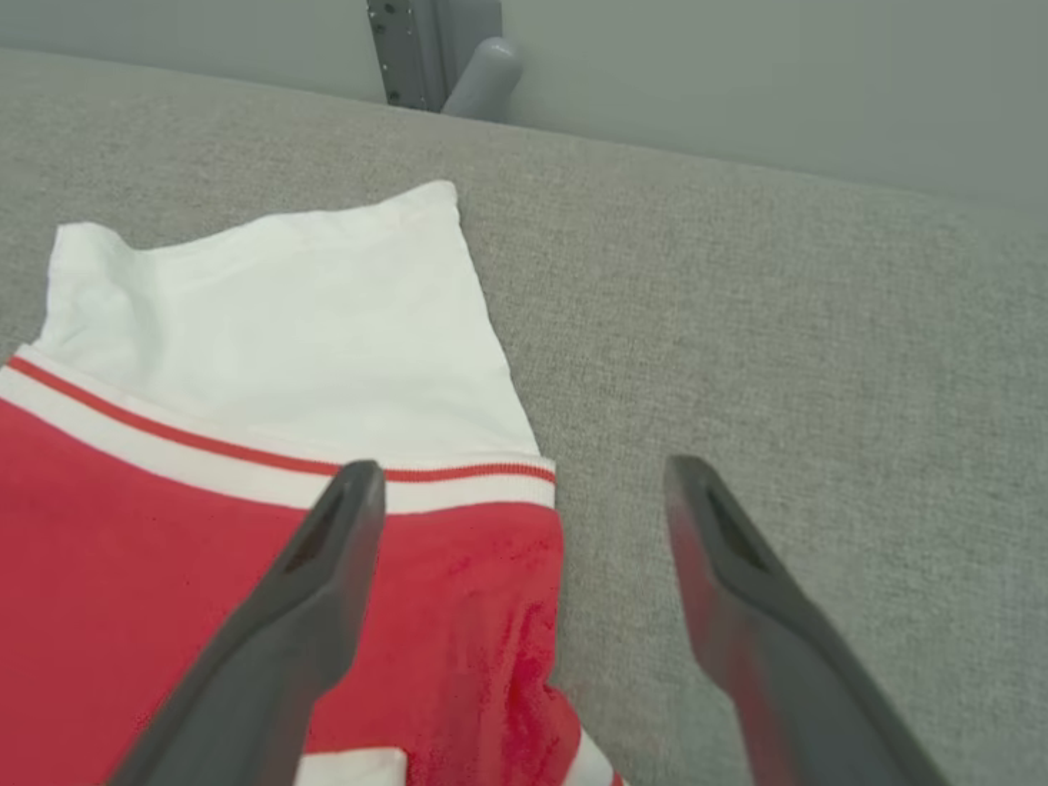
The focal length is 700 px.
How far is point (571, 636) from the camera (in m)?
0.17
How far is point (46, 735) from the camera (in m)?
0.16
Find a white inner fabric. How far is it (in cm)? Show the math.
Position in the image: (298, 327)
Opposite edges: (70, 366), (487, 317)
Apparent size = √((487 − 70)² + (366 − 317)²) = 420 px
Real size ≈ 12.5 cm
Distance = focal length × real size / apparent size = 700 × 12.5 / 420 = 20.8 cm
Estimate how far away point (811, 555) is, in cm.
17.8
